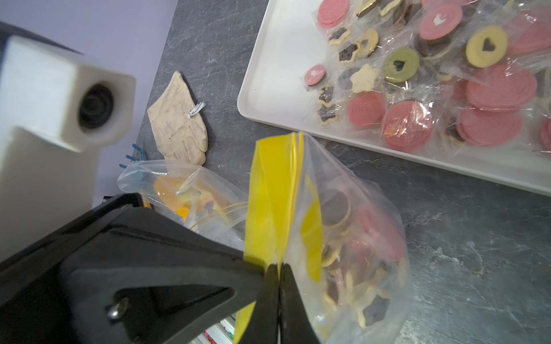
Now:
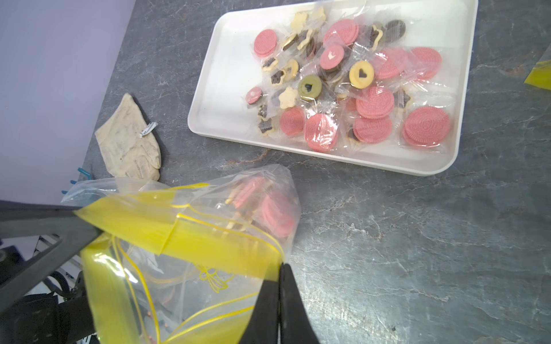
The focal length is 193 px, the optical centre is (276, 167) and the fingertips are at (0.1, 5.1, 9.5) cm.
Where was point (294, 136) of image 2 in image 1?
[366, 128]
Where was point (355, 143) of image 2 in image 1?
[456, 143]
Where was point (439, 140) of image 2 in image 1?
out of view
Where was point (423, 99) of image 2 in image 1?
out of view
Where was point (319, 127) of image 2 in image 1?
[407, 119]
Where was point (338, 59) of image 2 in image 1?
[451, 24]
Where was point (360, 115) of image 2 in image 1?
[472, 105]
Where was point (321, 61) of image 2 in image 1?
[421, 28]
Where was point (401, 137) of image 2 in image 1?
[538, 140]
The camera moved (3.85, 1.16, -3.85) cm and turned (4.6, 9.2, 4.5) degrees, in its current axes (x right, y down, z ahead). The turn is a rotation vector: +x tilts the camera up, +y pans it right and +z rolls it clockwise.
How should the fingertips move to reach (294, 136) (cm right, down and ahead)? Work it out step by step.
Match in image 1: (366, 128)
Lens distortion: small
With the camera's turn undone = (366, 128) rotated by (-4.6, -9.2, -4.5) degrees = (327, 140)
Shift in x = 327 - 294 = 33 px
Pixels from centre = 327 - 276 = 51 px
Depth = (focal length * move right - pixels from centre * move ahead) / shift = (193 * 3.85 - 51 * (-3.85)) / 33 = (743.05 - (-196.35)) / 33 = 939.4 / 33 = 28.5 cm
Right of the camera ~ 2.6 cm
Down from the camera ~ -4.3 cm
From the fingertips = (right, down, depth) - fingertips = (2.6, -4.3, 28.5) - (0.1, 5.1, 9.5) = (2.5, -9.4, 19.0) cm
Would the fingertips close on that exact spot? no
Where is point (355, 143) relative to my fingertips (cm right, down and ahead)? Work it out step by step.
Match in image 1: (456, 143)
Lens distortion: small
With the camera's turn undone = (456, 143) rotated by (-4.6, -9.2, -4.5) degrees = (403, 149)
Shift in x = 403 - 355 = 48 px
Pixels from centre = 403 - 276 = 127 px
Depth = (focal length * move right - pixels from centre * move ahead) / shift = (193 * 3.85 - 127 * (-3.85)) / 48 = (743.05 - (-488.95)) / 48 = 1232 / 48 = 25.7 cm
Right of the camera ~ 10.4 cm
Down from the camera ~ -2.9 cm
From the fingertips = (right, down, depth) - fingertips = (10.4, -2.9, 25.7) - (0.1, 5.1, 9.5) = (10.3, -8.0, 16.2) cm
Would the fingertips close on that exact spot? no
